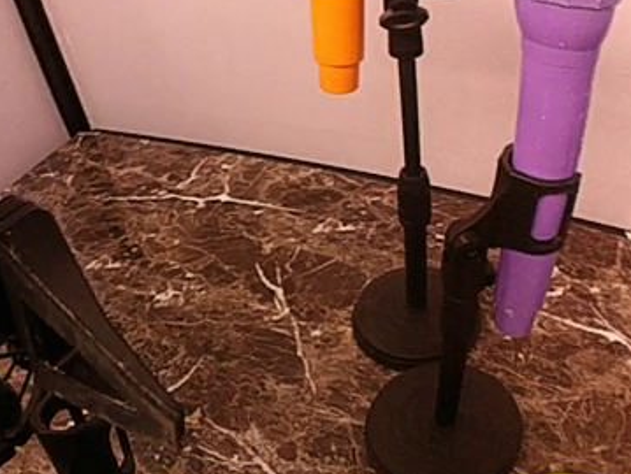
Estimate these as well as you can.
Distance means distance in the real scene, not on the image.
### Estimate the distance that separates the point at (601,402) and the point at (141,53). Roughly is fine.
roughly 69 cm

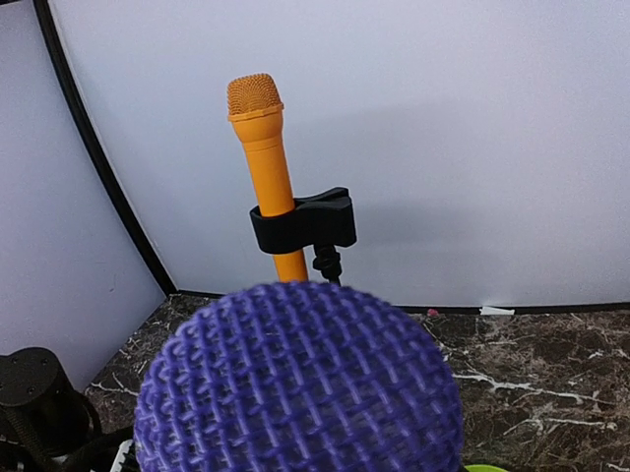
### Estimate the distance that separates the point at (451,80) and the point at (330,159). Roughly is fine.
roughly 22 cm

